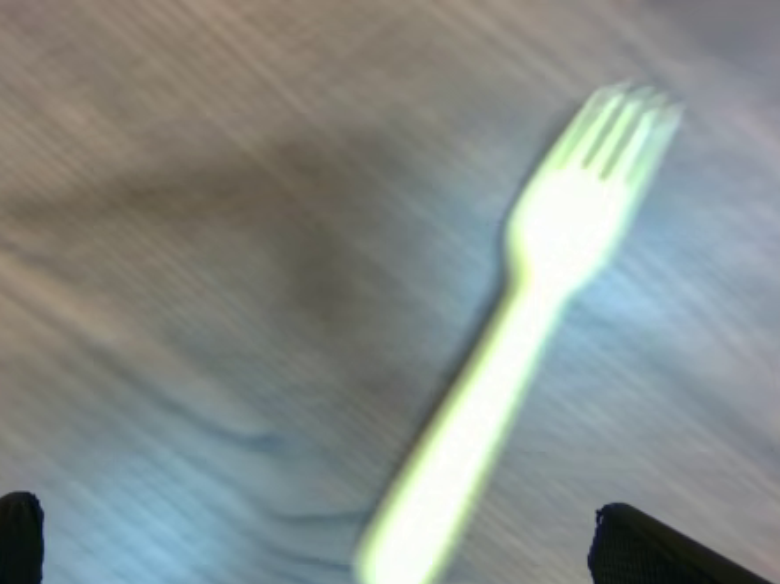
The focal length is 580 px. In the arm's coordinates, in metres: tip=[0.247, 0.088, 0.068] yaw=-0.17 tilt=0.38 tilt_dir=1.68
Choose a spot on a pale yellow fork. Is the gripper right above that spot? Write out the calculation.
Pale yellow fork: at (579, 200)
Where the gripper would land: (346, 409)
Gap right in the picture ~ 0.063 m
Gap up in the picture ~ 0.062 m
Picture right, in the arm's axes = (cos(yaw), sin(yaw)) = (cos(-0.17), sin(-0.17)) = (0.986, -0.169)
Picture up, in the arm's axes = (-sin(yaw), cos(yaw)) = (0.169, 0.986)
Move = gap right * picture right + gap up * picture up = 0.063 * (0.986, -0.169) + 0.062 * (0.169, 0.986) = (0.073, 0.050) m
Goal = tip + move = (0.247, 0.088) + (0.073, 0.050) = (0.320, 0.138) m
Distance to move = sqrt(0.073**2 + 0.050**2) = 0.088 m
Lined up (within 0.02 m)? 0.088 >= 0.02, so no
